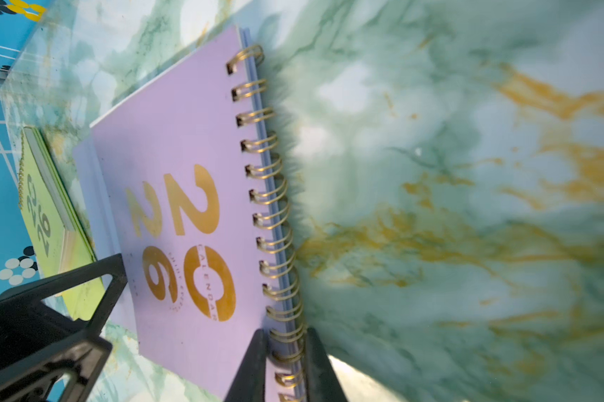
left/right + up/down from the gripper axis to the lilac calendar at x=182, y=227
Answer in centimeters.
5 centimeters left and 3 centimeters up
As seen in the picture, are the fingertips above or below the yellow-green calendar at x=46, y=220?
below
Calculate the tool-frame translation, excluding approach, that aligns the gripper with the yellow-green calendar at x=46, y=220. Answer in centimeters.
27 centimeters left and 5 centimeters down
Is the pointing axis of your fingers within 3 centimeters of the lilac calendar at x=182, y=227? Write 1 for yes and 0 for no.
0
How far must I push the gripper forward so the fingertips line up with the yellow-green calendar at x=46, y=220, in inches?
around 7 inches
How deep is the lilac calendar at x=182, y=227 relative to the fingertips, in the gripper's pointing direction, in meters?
around 0.04 meters
